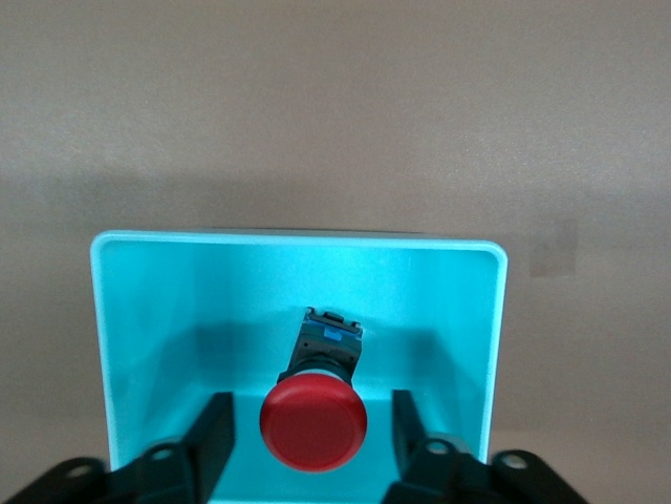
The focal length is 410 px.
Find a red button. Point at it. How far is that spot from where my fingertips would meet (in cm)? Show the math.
Where the fingertips would meet: at (313, 410), depth ≈ 16.4 cm
Red button: at (312, 415), depth ≈ 13.8 cm
Forward = object depth − fingertip depth = 13.8 − 16.4 = -2.6 cm
Right of the fingertips ≈ 0.2 cm
Down from the fingertips ≈ -0.8 cm
Total distance = √(forward² + right² + down²) = √((-2.6)² + 0.2² + (-0.8)²) = 2.7 cm
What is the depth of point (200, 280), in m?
0.21
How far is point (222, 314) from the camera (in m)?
0.21
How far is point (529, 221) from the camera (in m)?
0.20
